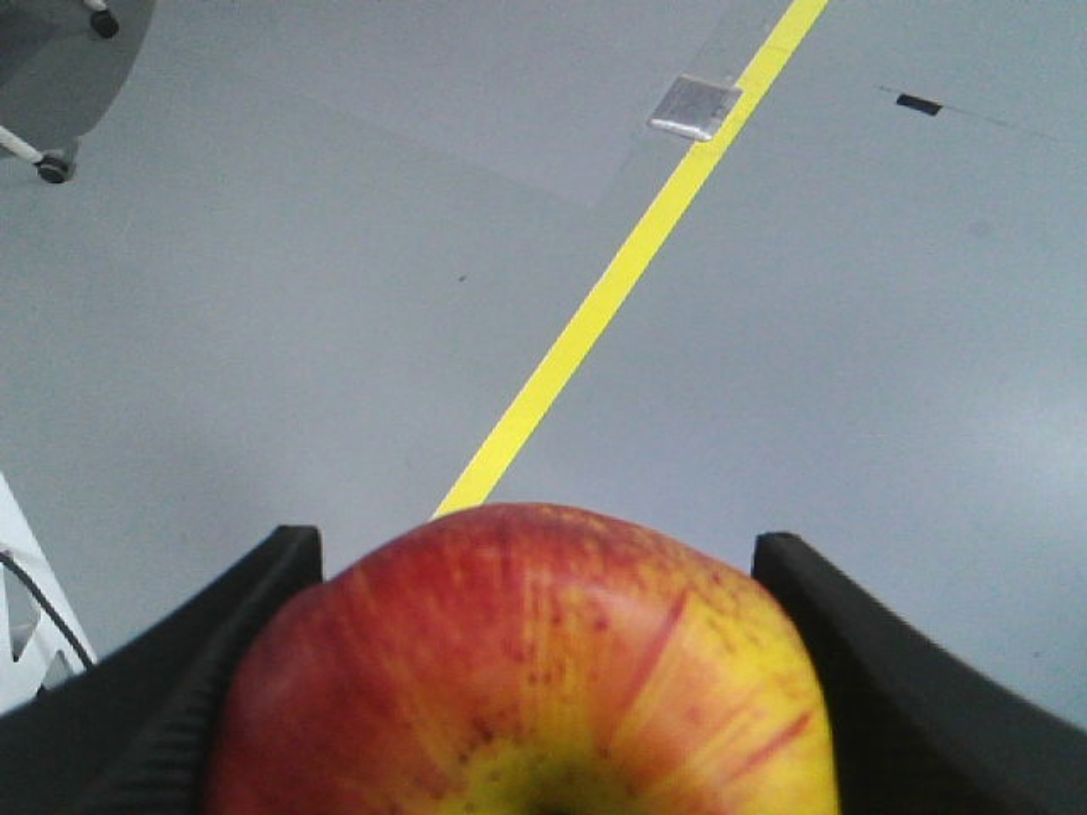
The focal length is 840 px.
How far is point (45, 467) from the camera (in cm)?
144.1
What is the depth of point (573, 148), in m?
1.45
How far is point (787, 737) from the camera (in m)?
0.08
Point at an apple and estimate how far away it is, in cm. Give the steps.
Location: (518, 657)
Edge pixels: (243, 659), (807, 659)
Span in pixels = 807 - 243 = 564 px
Physical span ~ 6.1 cm
Distance from the camera = focal length * physical span / span in pixels = 840 * 6.1 / 564 = 9.1 cm
